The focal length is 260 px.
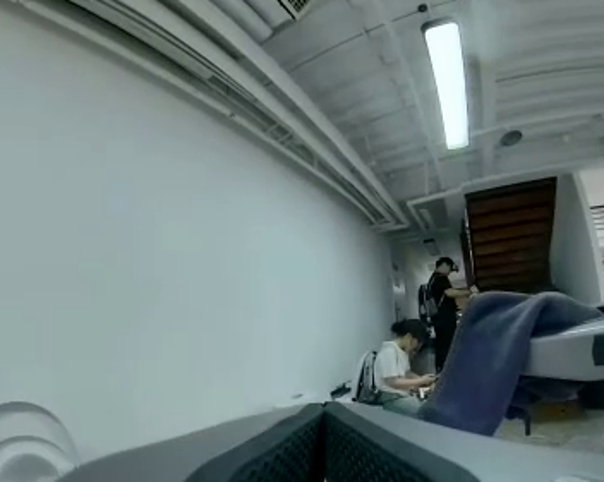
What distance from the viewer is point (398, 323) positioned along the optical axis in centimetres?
189.3

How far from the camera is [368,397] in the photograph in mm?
1707

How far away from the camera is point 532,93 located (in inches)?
61.18

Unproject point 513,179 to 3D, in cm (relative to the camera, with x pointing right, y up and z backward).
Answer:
(241.2, 79.4, -245.0)

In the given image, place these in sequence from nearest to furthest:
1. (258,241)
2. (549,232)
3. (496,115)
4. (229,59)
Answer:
(229,59) < (258,241) < (496,115) < (549,232)

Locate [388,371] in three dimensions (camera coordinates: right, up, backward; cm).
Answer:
(62.8, -94.7, -167.1)

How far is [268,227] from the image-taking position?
1.78m

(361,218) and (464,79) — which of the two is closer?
(464,79)

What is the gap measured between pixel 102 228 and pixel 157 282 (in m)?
0.32

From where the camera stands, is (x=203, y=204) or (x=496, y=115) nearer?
(x=203, y=204)

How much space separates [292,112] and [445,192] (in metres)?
2.08

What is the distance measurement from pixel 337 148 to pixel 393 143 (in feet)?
2.69

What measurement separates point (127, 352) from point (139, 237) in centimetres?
48.2

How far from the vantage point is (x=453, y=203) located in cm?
322.6

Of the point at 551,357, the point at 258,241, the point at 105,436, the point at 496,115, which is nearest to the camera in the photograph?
the point at 551,357

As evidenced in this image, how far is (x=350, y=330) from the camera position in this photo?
8.150 ft

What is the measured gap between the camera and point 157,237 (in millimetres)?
1116

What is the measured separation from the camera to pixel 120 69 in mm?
1063

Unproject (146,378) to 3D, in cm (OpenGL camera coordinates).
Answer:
(-65.9, -54.8, -90.7)

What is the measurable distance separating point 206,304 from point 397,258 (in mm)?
3825

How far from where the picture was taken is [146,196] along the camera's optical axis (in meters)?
1.12

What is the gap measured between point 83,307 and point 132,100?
981 mm

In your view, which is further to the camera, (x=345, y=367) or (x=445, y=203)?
(x=445, y=203)
